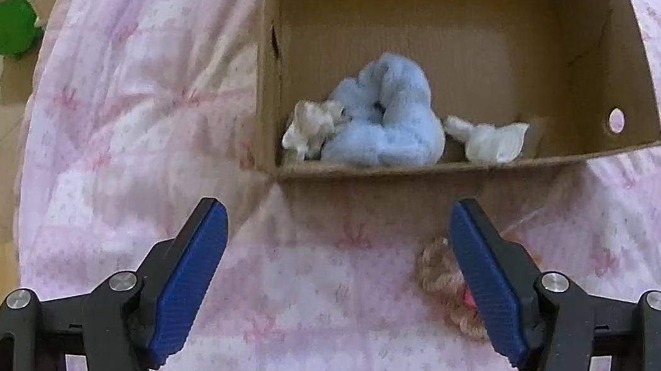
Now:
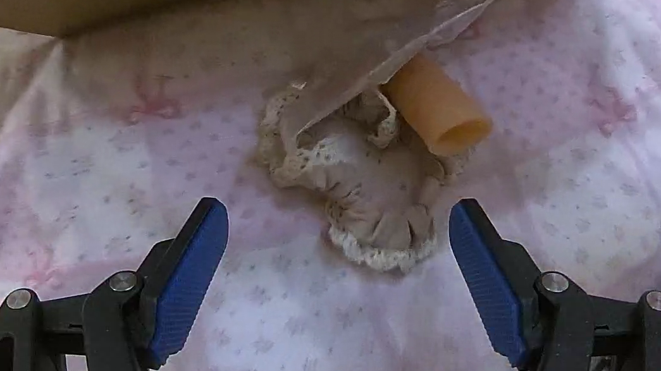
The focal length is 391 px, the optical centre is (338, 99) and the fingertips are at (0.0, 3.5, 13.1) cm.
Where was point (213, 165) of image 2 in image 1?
[389, 278]
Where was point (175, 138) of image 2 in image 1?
[368, 261]
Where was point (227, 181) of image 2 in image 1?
[397, 288]
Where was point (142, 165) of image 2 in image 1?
[347, 274]
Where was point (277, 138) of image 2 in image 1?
[431, 267]
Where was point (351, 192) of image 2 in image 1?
[467, 297]
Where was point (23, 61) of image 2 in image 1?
[251, 191]
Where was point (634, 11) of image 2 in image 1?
[629, 198]
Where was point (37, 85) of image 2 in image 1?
[267, 211]
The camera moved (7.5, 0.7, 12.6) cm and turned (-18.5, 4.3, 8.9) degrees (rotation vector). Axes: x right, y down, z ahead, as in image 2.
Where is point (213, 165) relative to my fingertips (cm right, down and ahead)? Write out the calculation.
Match in image 1: (389, 278)
Lens distortion: too large to triangulate
Depth by eye ≈ 14.1 cm
Right of the camera ≈ -4.7 cm
Down from the camera ≈ 2.5 cm
From the fingertips = (right, down, depth) - fingertips = (-4.7, 2.5, 14.1) - (0.0, 3.5, 13.1) = (-4.7, -1.0, 1.0) cm
Would closing now pinch that exact spot? maybe
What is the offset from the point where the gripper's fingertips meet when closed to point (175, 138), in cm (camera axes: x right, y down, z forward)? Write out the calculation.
Match in image 1: (368, 261)
Lens distortion: too large to triangulate
Depth by eye ≈ 14.3 cm
Right of the camera ≈ -6.4 cm
Down from the camera ≈ 1.5 cm
From the fingertips = (right, down, depth) - fingertips = (-6.4, 1.5, 14.3) - (0.0, 3.5, 13.1) = (-6.4, -2.0, 1.2) cm
Would closing now pinch that exact spot? no
